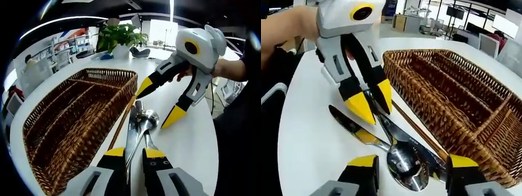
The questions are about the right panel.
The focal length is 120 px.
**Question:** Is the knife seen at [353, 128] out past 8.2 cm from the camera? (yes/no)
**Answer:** Yes.

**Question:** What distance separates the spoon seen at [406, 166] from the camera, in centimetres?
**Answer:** Approximately 13.3 cm.

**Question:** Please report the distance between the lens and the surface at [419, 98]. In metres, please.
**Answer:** Approximately 0.181 m.

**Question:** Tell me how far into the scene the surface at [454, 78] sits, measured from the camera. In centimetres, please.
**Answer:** Approximately 29.4 cm.

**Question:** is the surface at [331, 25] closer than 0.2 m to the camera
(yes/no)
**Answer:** Yes.

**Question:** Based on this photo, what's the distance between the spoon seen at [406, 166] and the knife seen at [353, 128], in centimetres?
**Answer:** Approximately 9.4 cm.

